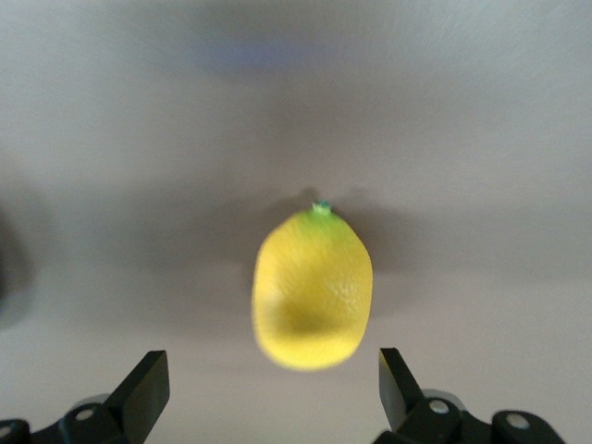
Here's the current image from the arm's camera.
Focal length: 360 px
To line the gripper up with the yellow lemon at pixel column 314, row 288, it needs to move 0.02 m right.
